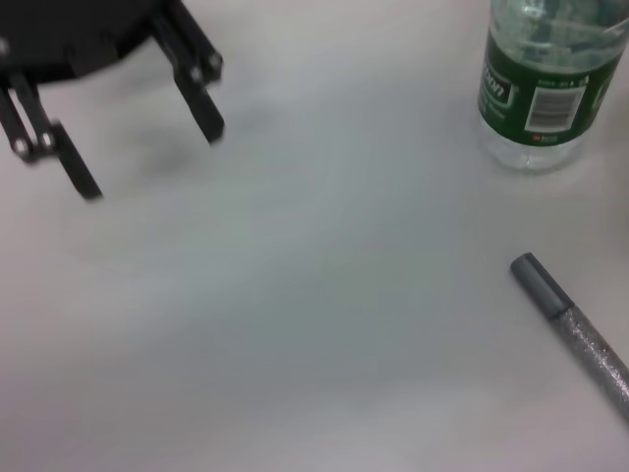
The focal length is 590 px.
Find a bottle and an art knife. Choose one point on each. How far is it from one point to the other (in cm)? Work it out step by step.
Bottle: pixel (545, 85), depth ≈ 25.8 cm
Art knife: pixel (580, 335), depth ≈ 26.8 cm
Difference across the image ≈ 11.1 cm
Depth difference = 26.8 − 25.8 = 1.0 cm
Straight-line distance = √(difference across the image² + depth difference²) = √(11.1² + 1.0²) = 11.1 cm
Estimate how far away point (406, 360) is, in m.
0.283
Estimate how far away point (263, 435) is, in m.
0.277
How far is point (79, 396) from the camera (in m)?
0.296
